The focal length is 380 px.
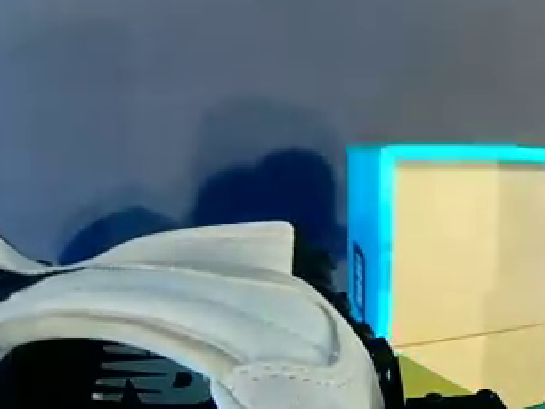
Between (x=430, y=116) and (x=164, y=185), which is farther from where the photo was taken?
(x=164, y=185)

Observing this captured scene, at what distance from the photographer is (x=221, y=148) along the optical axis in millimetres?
348

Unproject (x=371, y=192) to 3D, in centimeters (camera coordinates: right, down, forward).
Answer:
(6.3, -0.8, 23.5)

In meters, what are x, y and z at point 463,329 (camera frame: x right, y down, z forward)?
(0.208, 0.142, 0.362)

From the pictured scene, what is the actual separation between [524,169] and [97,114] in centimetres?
44.7

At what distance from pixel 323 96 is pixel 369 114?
1.83 inches

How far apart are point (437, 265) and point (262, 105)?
0.235 metres

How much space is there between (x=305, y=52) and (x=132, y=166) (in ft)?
0.647

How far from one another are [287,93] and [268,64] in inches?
1.31

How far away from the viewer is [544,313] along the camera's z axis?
0.353 metres

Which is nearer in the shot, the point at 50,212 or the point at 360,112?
the point at 360,112

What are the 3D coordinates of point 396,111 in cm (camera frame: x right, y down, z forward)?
(11.3, -8.9, 33.2)

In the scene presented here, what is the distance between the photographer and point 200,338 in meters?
0.083

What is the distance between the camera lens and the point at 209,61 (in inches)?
13.19

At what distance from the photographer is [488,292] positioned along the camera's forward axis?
0.353 metres

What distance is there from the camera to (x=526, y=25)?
11.95 inches

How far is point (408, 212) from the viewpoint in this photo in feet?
1.127

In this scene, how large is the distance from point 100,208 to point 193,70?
0.166m

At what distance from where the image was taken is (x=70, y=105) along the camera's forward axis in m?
0.350

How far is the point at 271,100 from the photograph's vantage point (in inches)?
13.31
